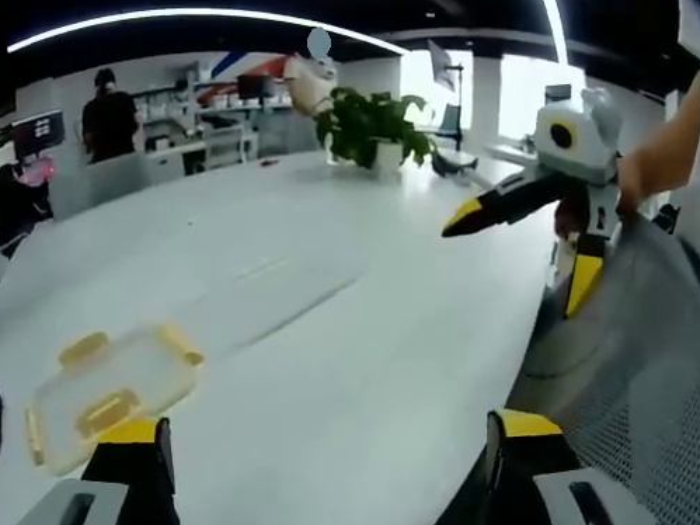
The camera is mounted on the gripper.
Q1. Measure the straight-line distance from the spot at (230, 251) to the white table at (337, 350). Measure in inches.
A1. 10.3

Q2. The spot at (230, 251) vs the spot at (167, 351): is the first one farther from the camera? (Y/N)
A2. Y.

Q3. How far off is the white table at (337, 350) from whoever took this picture? Measure in inches.
A3. 10.3

